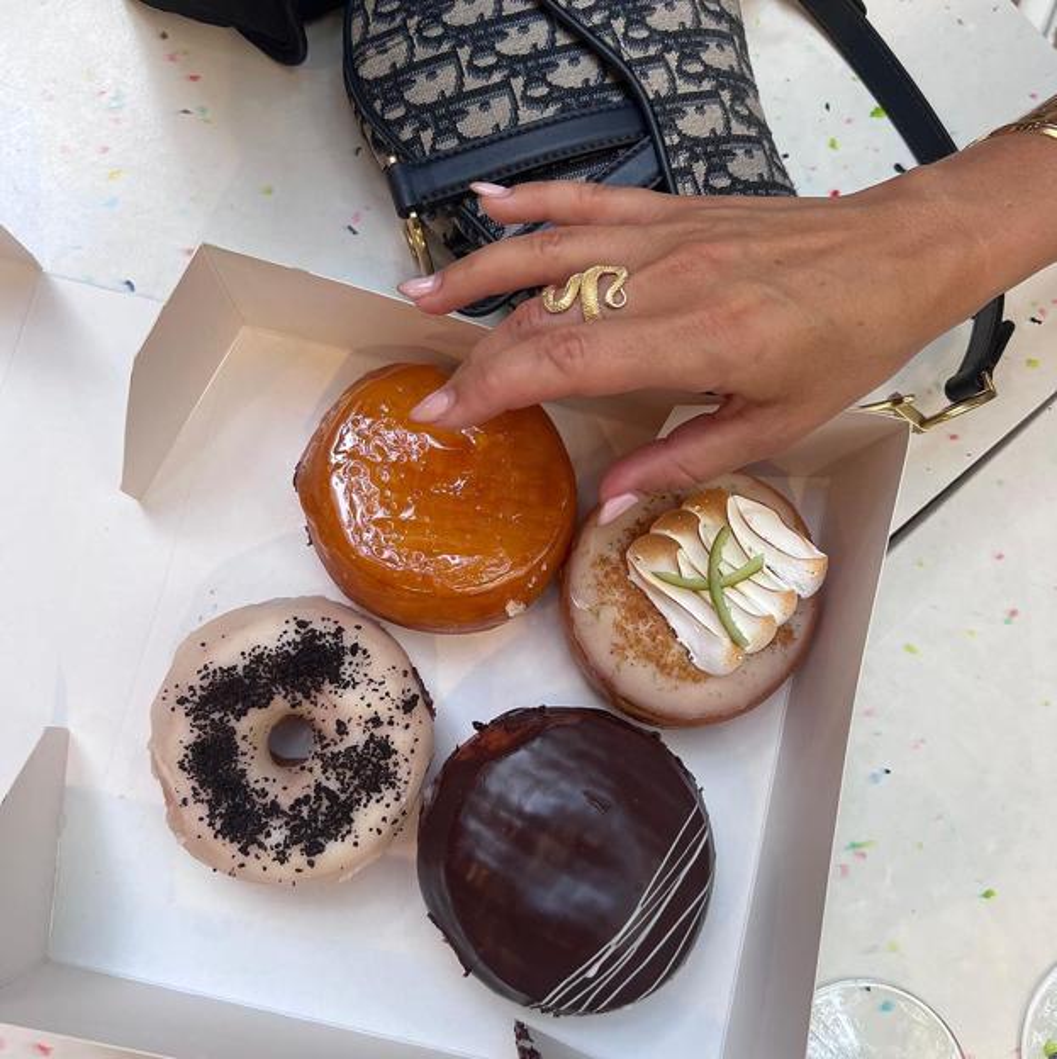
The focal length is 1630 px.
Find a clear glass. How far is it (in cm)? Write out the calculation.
Position in the image: (876, 1024)
Edge pixels: (811, 1014), (1025, 1053)
Apparent size = sqrt((1025 - 811)^2 + (1053 - 1014)^2) = 218 px
True size: about 7.3 cm
Distance from the camera = focal length * true size / apparent size = 1630 * 7.3 / 218 = 54.6 cm
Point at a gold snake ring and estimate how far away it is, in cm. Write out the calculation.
Position in the image: (589, 292)
Edge pixels: (543, 304), (626, 280)
Apparent size = sqrt((626 - 543)^2 + (304 - 280)^2) = 86 px
True size: about 2.5 cm
Distance from the camera = focal length * true size / apparent size = 1630 * 2.5 / 86 = 47.4 cm
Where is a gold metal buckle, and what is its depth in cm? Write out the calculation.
Position in the image: (940, 416)
Edge pixels: (861, 409), (996, 396)
Apparent size = sqrt((996 - 861)^2 + (409 - 396)^2) = 136 px
True size: about 4.7 cm
Distance from the camera = focal length * true size / apparent size = 1630 * 4.7 / 136 = 56.3 cm
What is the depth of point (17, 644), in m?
0.54
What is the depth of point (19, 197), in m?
0.58
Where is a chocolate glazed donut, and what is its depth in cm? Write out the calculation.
Position in the image: (567, 859)
Edge pixels: (506, 713), (625, 1002)
Apparent size = sqrt((625 - 506)^2 + (1002 - 713)^2) = 313 px
True size: about 9.8 cm
Distance from the camera = focal length * true size / apparent size = 1630 * 9.8 / 313 = 51.0 cm
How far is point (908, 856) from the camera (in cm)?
56.5
